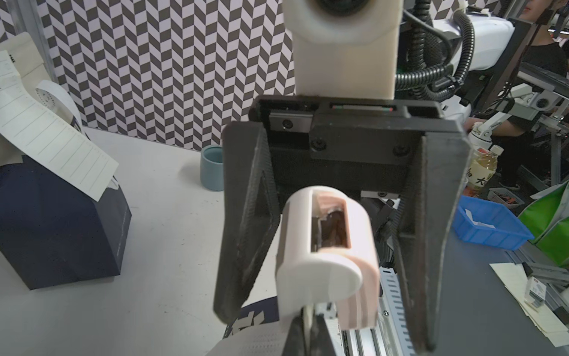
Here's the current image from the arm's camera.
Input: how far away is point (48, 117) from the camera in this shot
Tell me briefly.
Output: Maybe 0.271 metres.
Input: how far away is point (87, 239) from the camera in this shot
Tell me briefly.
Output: Maybe 0.335 metres.
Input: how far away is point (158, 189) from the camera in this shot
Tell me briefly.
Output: Maybe 0.538 metres.
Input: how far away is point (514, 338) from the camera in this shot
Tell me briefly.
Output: Maybe 0.447 metres.
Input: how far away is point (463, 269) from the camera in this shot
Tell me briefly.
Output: Maybe 0.553 metres.
